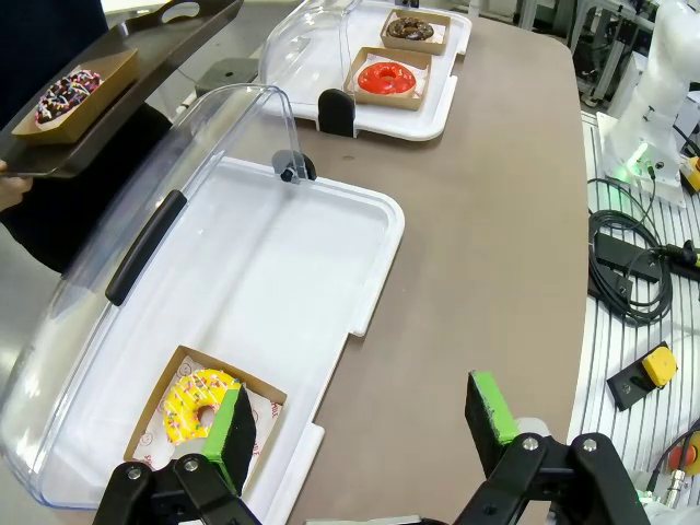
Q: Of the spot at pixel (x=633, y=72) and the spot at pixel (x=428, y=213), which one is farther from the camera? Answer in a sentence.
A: As for the spot at pixel (x=428, y=213) and the spot at pixel (x=633, y=72), the farther away is the spot at pixel (x=633, y=72).
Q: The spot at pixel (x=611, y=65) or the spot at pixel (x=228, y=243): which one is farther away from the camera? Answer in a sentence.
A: Comparing the spot at pixel (x=228, y=243) and the spot at pixel (x=611, y=65), the more distant object is the spot at pixel (x=611, y=65).
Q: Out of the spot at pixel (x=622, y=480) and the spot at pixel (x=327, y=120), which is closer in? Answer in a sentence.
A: Between the spot at pixel (x=622, y=480) and the spot at pixel (x=327, y=120), the lens is nearest to the spot at pixel (x=622, y=480).
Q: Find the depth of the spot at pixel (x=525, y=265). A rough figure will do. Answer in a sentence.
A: From the lens, the spot at pixel (x=525, y=265) is about 46 centimeters away.
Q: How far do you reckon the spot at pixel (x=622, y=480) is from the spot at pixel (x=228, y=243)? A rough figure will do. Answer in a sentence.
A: The direct distance between the spot at pixel (x=622, y=480) and the spot at pixel (x=228, y=243) works out to 47 centimeters.
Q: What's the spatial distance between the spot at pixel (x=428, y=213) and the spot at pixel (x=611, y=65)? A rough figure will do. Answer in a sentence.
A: The direct distance between the spot at pixel (x=428, y=213) and the spot at pixel (x=611, y=65) works out to 216 centimeters.
